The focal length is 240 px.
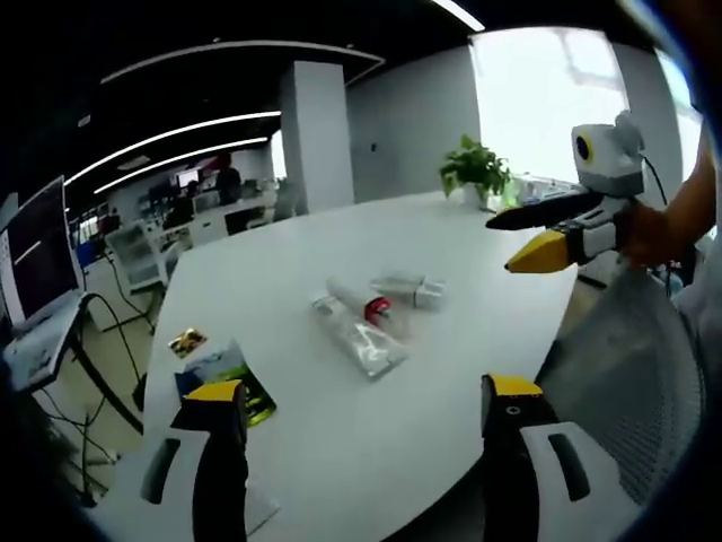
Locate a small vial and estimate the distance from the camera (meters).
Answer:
[411,291], 0.366 meters

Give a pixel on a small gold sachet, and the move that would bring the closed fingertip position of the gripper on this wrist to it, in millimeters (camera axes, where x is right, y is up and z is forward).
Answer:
[186, 341], offset (-301, -69, 187)

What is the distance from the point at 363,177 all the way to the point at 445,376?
379.2cm

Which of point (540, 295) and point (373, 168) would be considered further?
point (373, 168)

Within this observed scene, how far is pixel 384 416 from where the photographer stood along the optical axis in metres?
0.205

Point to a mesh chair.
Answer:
(639, 372)

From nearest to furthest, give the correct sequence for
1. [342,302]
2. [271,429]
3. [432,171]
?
1. [271,429]
2. [342,302]
3. [432,171]

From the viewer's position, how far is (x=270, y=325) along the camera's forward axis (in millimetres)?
356

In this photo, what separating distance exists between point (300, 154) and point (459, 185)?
7.106 ft

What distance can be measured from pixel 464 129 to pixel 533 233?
2.176 meters

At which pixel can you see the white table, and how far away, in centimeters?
[451, 293], 40.3 centimeters

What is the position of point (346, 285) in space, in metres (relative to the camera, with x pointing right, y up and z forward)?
(-0.030, -0.023, 0.387)

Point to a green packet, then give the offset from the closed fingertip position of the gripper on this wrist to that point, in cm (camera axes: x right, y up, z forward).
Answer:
(255,398), offset (-12.2, -9.3, 9.9)

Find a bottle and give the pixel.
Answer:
(359, 300)

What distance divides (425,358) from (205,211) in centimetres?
327.5

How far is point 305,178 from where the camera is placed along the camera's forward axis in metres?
2.698

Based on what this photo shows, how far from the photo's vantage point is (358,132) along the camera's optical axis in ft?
11.253

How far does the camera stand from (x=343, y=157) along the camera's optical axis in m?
2.894

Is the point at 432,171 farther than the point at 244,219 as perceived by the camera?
Yes

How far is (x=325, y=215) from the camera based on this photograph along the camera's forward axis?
3.783 ft

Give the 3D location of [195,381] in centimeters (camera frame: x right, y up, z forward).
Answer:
(-22.5, -14.6, 23.4)

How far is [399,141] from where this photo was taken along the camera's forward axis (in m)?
2.917

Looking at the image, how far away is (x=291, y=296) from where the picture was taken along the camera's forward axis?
1.439ft
